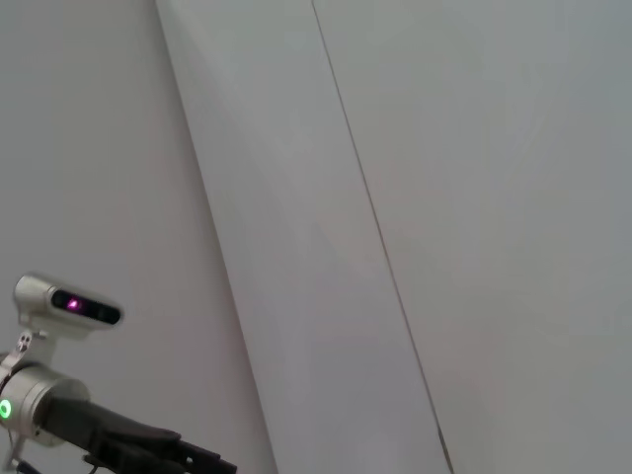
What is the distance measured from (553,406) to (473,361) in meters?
0.088

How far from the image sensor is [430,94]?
1.997 feet

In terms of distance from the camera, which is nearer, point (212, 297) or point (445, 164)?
point (445, 164)

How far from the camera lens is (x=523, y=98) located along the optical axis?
1.740 feet

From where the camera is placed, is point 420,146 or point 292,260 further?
point 292,260

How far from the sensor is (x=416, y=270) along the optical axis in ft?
2.143

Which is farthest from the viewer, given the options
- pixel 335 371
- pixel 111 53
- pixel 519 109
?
pixel 111 53

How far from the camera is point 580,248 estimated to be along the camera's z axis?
50.8 cm

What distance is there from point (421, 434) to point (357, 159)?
323mm

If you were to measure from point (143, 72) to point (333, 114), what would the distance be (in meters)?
0.427

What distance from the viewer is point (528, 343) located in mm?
557

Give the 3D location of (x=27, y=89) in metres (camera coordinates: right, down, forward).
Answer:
(-0.435, -0.221, 0.889)

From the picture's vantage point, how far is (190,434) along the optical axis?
0.915m

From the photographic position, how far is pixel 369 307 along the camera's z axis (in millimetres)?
718

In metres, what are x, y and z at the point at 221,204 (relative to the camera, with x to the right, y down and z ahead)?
(-0.163, -0.055, 0.960)

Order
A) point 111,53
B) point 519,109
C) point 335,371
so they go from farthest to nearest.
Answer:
1. point 111,53
2. point 335,371
3. point 519,109

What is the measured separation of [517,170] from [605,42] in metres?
0.124

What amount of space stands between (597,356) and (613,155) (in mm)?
168

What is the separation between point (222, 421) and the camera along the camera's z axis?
0.944 meters

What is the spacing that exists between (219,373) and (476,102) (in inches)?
23.81

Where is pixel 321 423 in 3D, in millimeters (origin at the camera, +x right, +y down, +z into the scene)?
(-2, 252, 821)

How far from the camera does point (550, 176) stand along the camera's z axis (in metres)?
0.520
